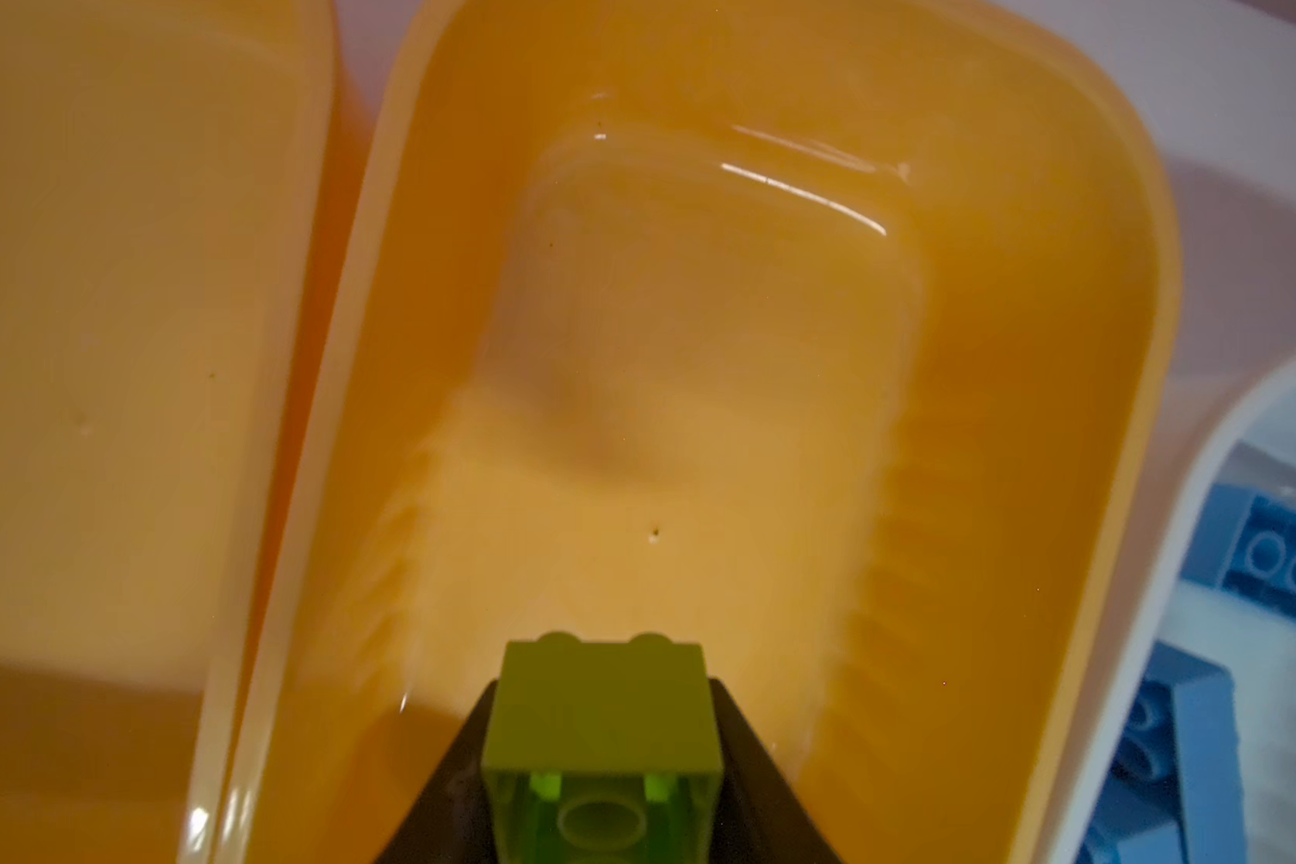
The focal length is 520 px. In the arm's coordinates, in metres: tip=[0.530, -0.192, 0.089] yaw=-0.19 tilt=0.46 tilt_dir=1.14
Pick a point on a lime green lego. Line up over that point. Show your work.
Lime green lego: at (601, 708)
Going straight down, the gripper lands at: (601, 718)
Error right in the picture ≈ -0.003 m
Error up in the picture ≈ 0.014 m
Picture right, in the arm's axes = (cos(yaw), sin(yaw)) = (cos(-0.19), sin(-0.19)) = (0.982, -0.189)
Picture up, in the arm's axes = (-sin(yaw), cos(yaw)) = (0.189, 0.982)
Move = error right × picture right + error up × picture up = -0.003 × (0.982, -0.189) + 0.014 × (0.189, 0.982) = (0.000, 0.014) m
Goal = tip + move = (0.530, -0.192) + (0.000, 0.014) = (0.530, -0.178) m
Distance to move = √(0.000² + 0.014²) = 0.014 m
Lined up to begin with (within 0.02 m)? 0.014 < 0.02, so yes
